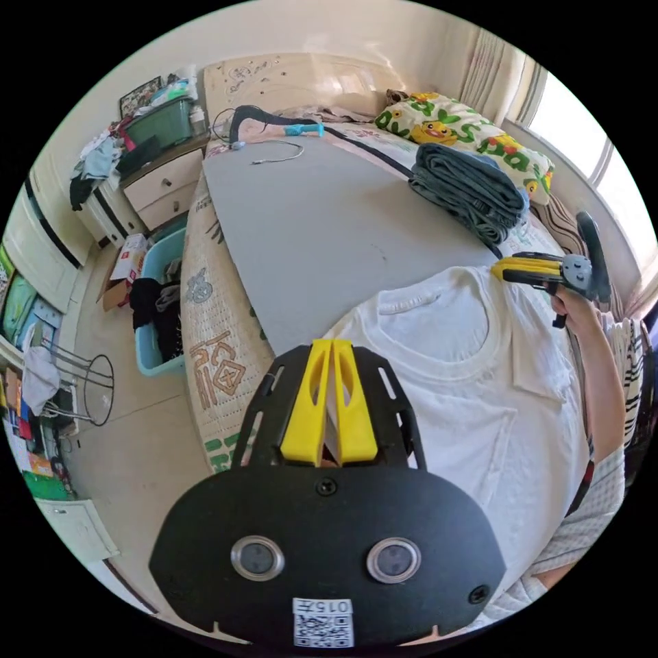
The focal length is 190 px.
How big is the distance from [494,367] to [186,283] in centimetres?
45.4

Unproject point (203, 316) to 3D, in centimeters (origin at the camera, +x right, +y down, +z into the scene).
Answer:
(-16.5, -2.4, 21.4)

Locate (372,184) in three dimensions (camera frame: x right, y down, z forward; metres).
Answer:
(0.091, -0.333, 0.341)

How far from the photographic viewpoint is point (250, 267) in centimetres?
22.3

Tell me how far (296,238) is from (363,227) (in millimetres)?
105

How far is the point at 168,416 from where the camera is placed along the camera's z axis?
1.761 feet

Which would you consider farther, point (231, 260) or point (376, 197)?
point (376, 197)

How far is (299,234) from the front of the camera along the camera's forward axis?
9.93 inches

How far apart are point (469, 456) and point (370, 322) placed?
18.4 cm

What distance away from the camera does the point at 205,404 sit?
0.177m

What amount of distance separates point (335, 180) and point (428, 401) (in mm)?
441

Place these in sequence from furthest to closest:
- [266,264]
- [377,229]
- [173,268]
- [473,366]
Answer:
[173,268] > [377,229] > [266,264] > [473,366]

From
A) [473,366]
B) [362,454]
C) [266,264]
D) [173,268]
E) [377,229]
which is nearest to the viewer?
[362,454]

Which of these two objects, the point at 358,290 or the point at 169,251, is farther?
the point at 169,251

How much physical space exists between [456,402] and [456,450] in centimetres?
5.1

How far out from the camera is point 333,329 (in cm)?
19.3

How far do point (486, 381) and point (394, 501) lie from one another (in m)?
0.223

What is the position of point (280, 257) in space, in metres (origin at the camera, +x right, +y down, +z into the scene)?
(-0.066, -0.100, 0.232)

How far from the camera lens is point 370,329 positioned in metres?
0.193

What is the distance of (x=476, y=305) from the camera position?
22.6 cm

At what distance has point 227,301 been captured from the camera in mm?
217

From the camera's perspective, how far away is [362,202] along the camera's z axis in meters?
0.300

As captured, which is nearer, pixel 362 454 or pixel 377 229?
pixel 362 454
